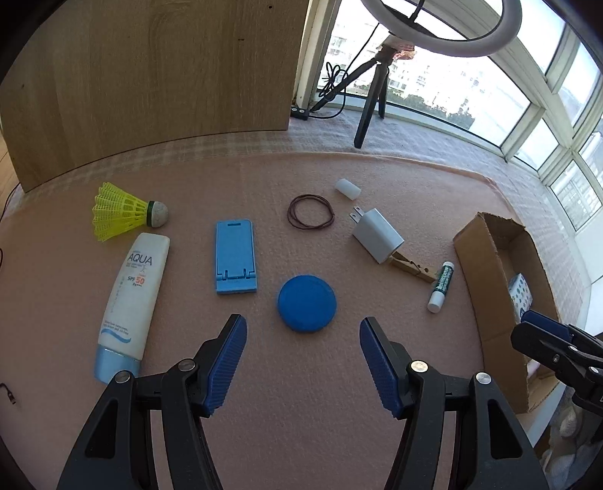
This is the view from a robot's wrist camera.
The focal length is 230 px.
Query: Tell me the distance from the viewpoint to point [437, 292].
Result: 8.7 inches
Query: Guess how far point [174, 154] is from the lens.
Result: 11.1 inches
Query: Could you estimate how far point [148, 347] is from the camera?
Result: 6.0 inches
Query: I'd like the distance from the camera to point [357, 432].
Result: 5.7 inches
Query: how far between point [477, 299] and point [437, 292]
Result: 2.9 inches
